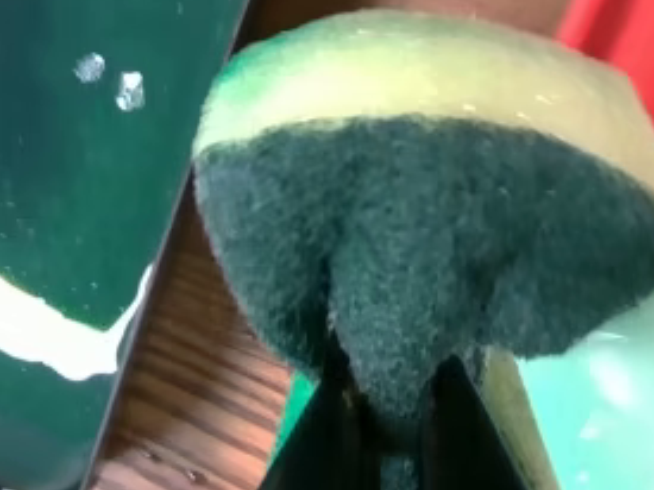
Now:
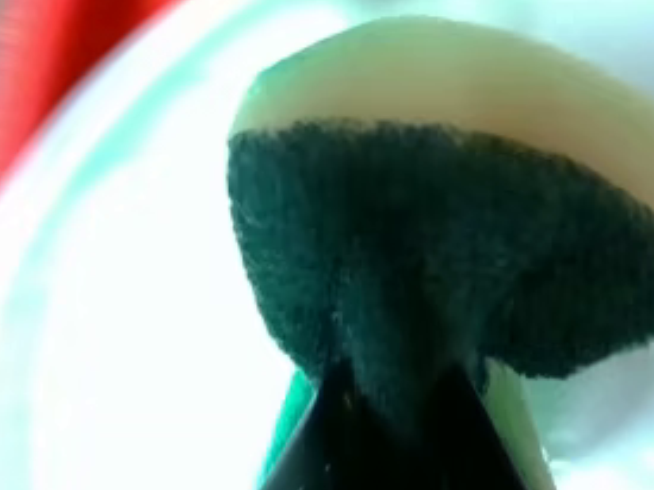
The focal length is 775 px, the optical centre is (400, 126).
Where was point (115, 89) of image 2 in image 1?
hidden
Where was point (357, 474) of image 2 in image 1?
on the gripper
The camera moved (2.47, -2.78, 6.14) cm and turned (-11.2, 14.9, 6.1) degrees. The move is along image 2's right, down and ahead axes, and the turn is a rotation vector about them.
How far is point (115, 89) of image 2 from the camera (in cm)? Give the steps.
Match in image 1: hidden, so can't triangulate
Estimated depth ≈ 11.0 cm
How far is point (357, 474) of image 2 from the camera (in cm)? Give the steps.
Match in image 1: it moves with the camera, so can't triangulate
Estimated depth ≈ 6.9 cm
